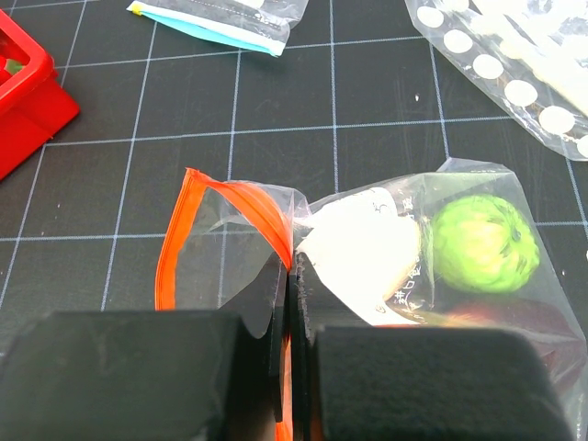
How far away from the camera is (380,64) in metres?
0.378

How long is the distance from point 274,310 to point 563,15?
1.414ft

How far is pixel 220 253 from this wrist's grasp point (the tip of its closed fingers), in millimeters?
187

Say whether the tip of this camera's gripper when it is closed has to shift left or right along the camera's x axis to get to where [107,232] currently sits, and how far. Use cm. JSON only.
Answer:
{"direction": "left", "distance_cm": 17.9}

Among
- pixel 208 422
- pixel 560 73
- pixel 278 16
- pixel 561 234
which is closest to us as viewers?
pixel 208 422

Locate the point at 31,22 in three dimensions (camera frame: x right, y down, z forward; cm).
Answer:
(-34.0, -25.5, 46.0)

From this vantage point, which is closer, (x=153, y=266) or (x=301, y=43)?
(x=153, y=266)

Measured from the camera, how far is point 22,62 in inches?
15.83

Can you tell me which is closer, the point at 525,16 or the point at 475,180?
the point at 475,180

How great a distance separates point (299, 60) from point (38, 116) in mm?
275

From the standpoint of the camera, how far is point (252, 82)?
1.274 feet

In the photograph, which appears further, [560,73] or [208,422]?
[560,73]

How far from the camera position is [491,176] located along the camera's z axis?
32.0cm

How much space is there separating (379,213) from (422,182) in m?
0.049

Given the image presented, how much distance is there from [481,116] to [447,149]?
0.050 metres

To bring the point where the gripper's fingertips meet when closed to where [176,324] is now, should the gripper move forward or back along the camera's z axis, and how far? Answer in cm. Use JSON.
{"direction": "back", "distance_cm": 11.5}

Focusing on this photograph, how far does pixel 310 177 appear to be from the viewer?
34.3 cm

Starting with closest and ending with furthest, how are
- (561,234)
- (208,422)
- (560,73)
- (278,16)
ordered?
(208,422) < (561,234) < (560,73) < (278,16)

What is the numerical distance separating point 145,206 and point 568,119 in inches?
16.10

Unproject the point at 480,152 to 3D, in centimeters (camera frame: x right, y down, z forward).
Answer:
(17.2, -6.2, 33.2)

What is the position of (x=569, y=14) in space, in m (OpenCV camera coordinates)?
(0.263, -0.198, 0.344)

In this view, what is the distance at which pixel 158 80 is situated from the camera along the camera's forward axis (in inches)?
15.92

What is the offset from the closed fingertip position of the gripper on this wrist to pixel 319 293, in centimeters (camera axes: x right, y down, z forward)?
(0.9, 0.2, -5.0)

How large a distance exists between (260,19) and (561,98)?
0.312 metres

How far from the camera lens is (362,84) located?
0.372 metres

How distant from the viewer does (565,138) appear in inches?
12.82

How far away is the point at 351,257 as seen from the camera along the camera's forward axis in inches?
12.48
